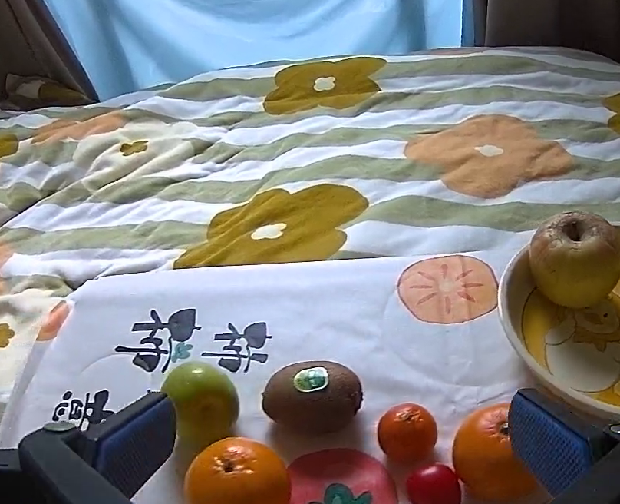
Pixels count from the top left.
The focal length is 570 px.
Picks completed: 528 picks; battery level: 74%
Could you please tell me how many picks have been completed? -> 528 picks
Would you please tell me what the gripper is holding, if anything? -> Nothing; its jaws are open
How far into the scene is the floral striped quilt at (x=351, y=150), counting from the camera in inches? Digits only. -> 39.8
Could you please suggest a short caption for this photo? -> Assorted fruit beside a patterned bedspread
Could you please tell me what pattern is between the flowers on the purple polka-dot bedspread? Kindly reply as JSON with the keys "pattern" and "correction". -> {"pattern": "wavy green and white stripes", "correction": "The bedspread is not purple with polka dots; it has green and white stripes with large flowers."}
